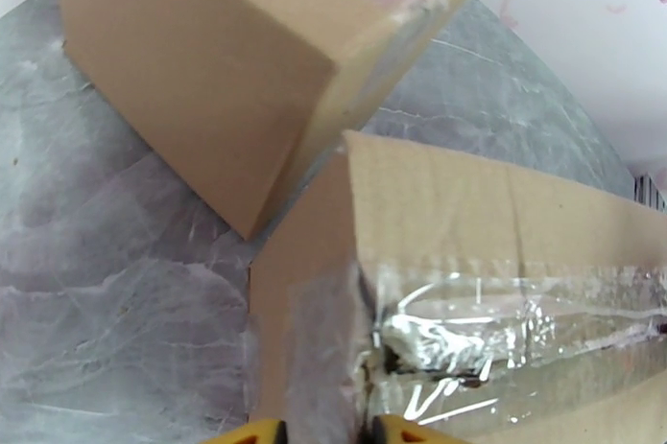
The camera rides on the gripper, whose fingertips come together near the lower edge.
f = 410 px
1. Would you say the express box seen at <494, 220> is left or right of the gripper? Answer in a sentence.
To reach the express box seen at <494, 220>, the hand has to go right.
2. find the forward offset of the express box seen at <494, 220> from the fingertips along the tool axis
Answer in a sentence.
The express box seen at <494, 220> lies ahead of the gripper tips, along the gripper axis, by 6.0 cm.
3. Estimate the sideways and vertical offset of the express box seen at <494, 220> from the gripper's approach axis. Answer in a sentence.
In the gripper frame, pointing the fingers straight at the express box seen at <494, 220> calls for a shift of 5.4 cm to the right and 2.8 cm up.
